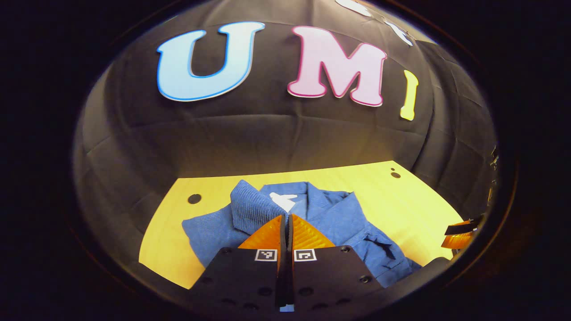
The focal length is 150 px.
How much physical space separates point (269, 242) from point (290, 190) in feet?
1.210

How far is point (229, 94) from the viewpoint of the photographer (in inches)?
12.84

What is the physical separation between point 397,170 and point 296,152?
0.573m

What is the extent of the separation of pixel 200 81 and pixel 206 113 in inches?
4.35

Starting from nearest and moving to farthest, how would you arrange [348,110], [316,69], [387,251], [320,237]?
[320,237], [387,251], [316,69], [348,110]

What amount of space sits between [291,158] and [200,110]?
0.361m

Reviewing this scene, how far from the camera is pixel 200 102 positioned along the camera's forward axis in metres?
0.315

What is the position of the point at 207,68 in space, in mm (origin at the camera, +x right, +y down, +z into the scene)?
(-210, -287, 253)

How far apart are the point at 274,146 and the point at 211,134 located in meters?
0.209

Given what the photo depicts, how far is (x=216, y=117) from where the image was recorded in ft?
1.170

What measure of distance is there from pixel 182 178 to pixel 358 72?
827 mm

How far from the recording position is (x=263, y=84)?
328 mm

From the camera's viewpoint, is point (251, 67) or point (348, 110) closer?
point (251, 67)

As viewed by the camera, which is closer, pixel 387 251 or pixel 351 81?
pixel 387 251

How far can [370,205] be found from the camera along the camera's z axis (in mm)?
400

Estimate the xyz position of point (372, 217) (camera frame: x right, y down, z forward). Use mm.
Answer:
(264, 190, 352)

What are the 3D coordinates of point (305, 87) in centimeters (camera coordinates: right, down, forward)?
(5.4, -24.6, 35.2)

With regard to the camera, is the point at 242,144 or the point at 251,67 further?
the point at 242,144

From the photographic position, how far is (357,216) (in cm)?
33.1

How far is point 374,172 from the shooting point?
0.580m

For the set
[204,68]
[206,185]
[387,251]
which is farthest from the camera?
[206,185]

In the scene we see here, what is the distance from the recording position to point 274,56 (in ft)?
0.911

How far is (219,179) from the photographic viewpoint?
514mm
